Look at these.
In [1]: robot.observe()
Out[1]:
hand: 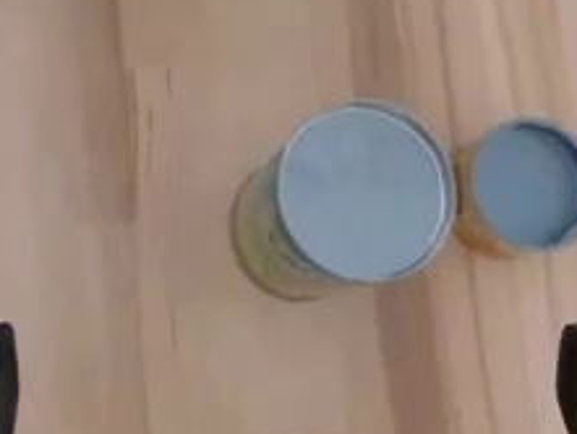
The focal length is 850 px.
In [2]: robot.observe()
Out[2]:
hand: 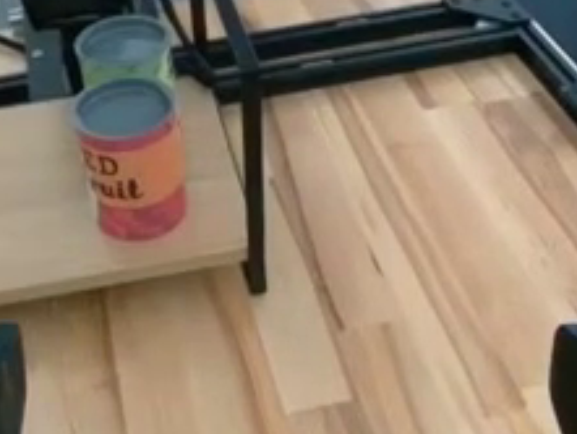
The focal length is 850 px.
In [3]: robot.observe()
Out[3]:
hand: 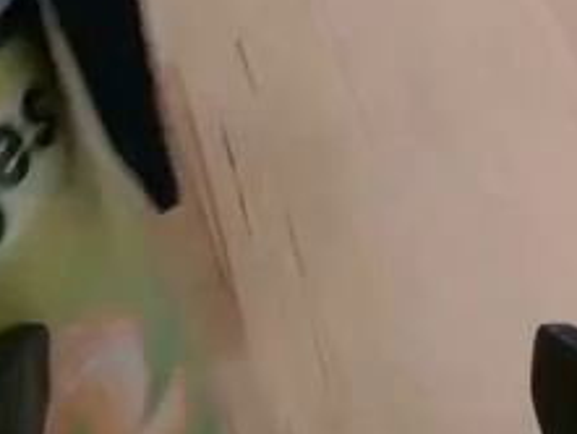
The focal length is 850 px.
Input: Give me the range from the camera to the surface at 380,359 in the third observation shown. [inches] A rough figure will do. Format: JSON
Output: {"result_in": 7}
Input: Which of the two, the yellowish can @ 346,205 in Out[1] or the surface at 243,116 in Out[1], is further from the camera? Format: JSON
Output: {"result": "surface at 243,116 in Out[1]"}
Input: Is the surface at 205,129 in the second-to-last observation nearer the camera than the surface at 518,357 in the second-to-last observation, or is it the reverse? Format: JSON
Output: {"result": "surface at 518,357 in the second-to-last observation"}
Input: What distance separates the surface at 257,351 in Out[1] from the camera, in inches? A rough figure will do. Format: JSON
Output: {"result_in": 15}
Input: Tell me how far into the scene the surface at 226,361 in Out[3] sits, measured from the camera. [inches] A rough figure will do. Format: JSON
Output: {"result_in": 8}
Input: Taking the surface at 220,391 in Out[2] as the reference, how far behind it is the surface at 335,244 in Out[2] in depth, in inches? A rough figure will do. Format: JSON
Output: {"result_in": 4}
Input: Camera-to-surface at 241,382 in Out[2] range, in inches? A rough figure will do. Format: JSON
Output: {"result_in": 21}
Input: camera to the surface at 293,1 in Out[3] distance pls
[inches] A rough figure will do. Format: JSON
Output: {"result_in": 8}
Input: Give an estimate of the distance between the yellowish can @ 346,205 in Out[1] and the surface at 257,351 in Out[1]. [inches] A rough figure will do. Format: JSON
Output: {"result_in": 4}
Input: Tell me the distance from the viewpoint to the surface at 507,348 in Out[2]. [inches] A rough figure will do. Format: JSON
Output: {"result_in": 21}
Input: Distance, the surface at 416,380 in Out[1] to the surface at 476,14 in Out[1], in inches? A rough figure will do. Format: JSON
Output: {"result_in": 8}
